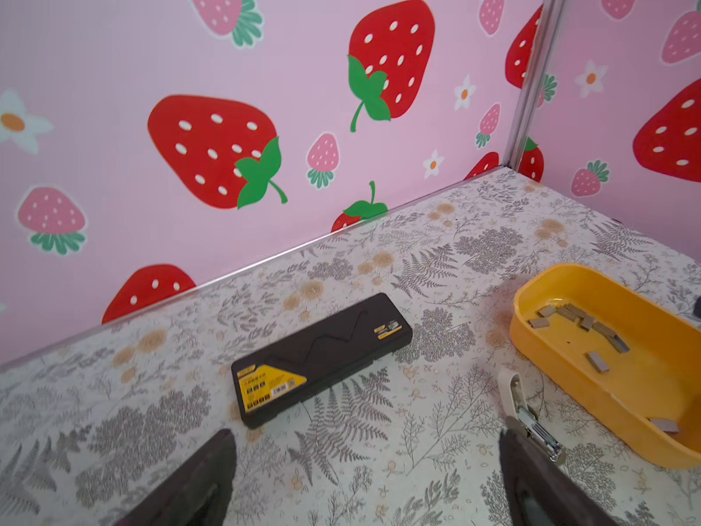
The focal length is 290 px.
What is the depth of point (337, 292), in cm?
52.2
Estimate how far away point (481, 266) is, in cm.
54.6
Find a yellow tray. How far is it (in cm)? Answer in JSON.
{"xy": [670, 378], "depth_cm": 38.3}
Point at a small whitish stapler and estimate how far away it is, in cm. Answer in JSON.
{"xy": [521, 421], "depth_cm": 33.8}
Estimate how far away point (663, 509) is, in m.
0.30
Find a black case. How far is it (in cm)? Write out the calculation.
Position in the image: (337, 346)
Opposite edges: (237, 399), (398, 311)
Apparent span = sqrt((398 - 237)^2 + (399 - 311)^2) = 183 px
Actual span: about 24.3 cm
Depth = focal length * actual span / apparent span = 290 * 24.3 / 183 = 38.5 cm
